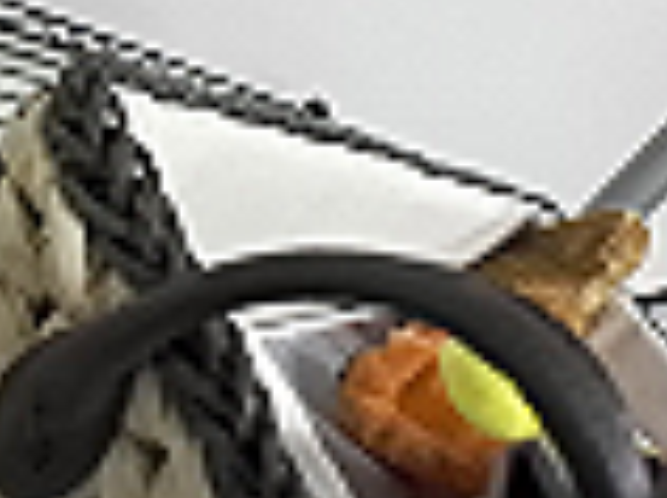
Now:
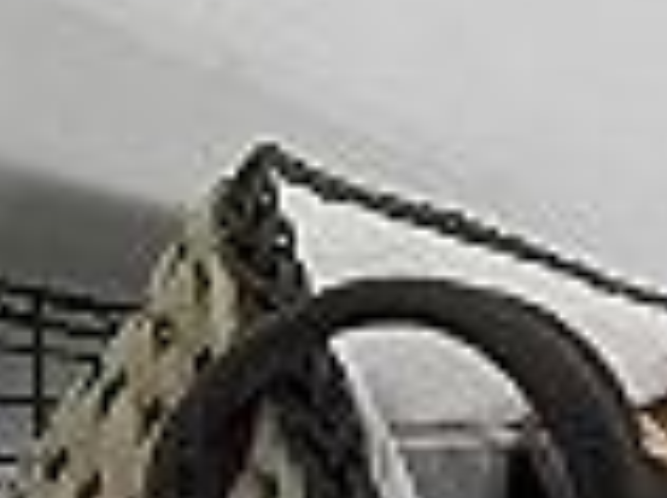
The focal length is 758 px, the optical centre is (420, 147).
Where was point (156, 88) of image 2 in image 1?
out of view
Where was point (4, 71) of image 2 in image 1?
out of view
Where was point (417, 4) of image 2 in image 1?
out of view
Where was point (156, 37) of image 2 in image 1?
out of view
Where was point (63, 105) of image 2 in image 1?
out of view
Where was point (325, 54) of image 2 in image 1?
out of view
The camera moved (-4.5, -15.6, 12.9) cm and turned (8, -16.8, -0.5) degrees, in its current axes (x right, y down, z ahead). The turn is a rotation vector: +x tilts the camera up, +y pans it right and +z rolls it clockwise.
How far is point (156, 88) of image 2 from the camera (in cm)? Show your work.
Same point in image 1: out of view, so can't triangulate
Depth by eye ≈ 35.2 cm
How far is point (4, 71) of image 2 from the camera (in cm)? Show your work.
Same point in image 1: out of view, so can't triangulate
Depth by eye ≈ 31.9 cm
